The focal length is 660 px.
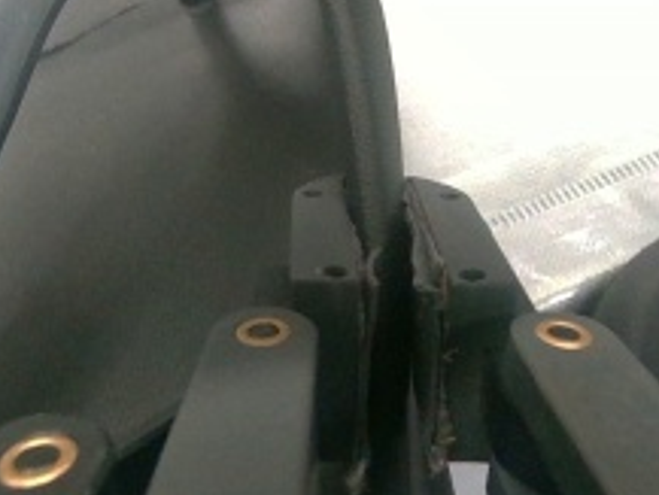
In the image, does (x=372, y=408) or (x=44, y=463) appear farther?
(x=372, y=408)

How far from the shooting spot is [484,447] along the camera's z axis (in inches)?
3.32

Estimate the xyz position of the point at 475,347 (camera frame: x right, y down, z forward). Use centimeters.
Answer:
(1.8, 1.3, 8.3)

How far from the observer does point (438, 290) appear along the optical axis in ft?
0.277

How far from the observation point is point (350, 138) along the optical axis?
0.380 feet

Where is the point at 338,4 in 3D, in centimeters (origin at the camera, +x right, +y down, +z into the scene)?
(0.2, -4.6, 12.5)

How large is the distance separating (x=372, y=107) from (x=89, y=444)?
3.04 inches

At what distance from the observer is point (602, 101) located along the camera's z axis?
176 mm

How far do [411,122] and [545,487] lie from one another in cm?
12.5

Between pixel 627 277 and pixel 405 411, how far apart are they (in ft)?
0.193

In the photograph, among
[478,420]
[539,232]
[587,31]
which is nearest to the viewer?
[478,420]

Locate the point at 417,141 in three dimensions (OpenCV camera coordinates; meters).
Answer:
(0.023, -0.028, 0.175)

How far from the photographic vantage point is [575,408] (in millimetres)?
63

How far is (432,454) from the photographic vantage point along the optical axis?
87 millimetres

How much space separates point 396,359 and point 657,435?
0.040 meters

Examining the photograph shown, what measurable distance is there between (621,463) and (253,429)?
3.3 centimetres

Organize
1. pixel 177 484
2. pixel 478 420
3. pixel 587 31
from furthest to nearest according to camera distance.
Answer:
pixel 587 31 → pixel 478 420 → pixel 177 484

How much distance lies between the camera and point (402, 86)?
18.4 centimetres

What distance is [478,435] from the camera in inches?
3.33

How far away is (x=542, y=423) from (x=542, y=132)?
123mm

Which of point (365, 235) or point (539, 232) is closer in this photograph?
point (365, 235)

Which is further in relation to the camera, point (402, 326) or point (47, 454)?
point (402, 326)

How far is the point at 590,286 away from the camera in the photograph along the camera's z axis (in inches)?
5.77
